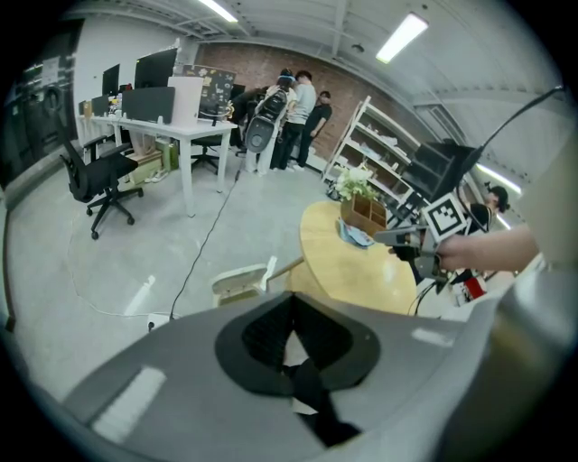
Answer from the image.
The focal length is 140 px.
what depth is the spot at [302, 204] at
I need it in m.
Roughly 1.96 m
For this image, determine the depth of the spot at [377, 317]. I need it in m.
Roughly 0.06 m
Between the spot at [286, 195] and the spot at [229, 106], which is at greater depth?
The spot at [286, 195]
